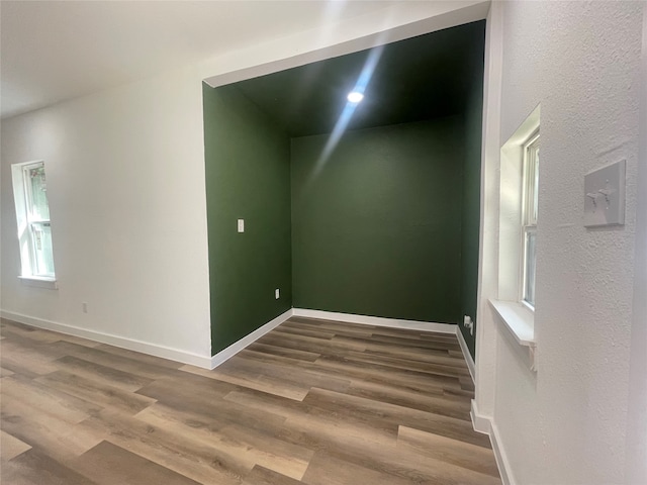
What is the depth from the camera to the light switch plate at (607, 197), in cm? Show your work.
Edge pixels: (604, 166), (604, 226)
True size parallel to the image plane ≈ 13.2 cm
Size in pixels = 226 - 166 = 60 px
Focal length ≈ 250 px
Depth = focal length · true size / size in pixels = 250 · 13.2 / 60 = 55.0 cm
